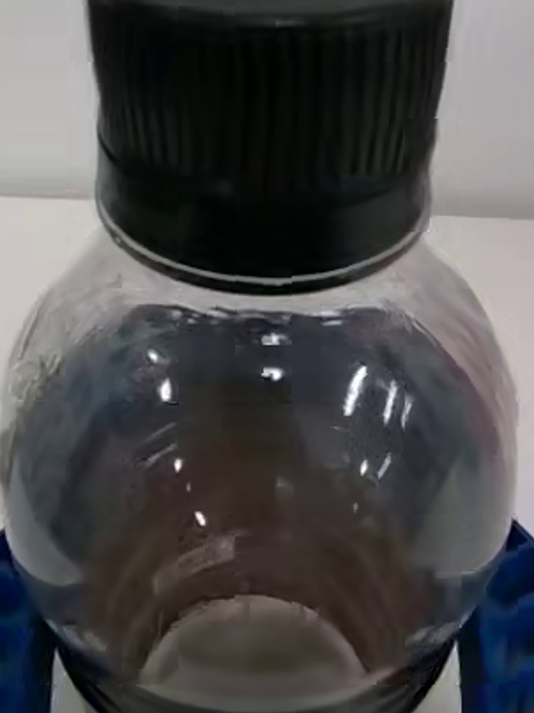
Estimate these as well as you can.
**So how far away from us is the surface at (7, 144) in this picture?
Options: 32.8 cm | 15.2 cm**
32.8 cm

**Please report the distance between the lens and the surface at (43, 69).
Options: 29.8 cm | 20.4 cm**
29.8 cm

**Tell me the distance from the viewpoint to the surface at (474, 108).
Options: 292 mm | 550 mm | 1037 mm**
292 mm

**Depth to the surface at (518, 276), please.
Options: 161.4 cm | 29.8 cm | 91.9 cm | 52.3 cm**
29.8 cm

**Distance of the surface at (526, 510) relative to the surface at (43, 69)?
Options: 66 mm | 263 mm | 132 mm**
263 mm

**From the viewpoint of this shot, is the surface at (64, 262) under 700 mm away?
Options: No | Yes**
Yes

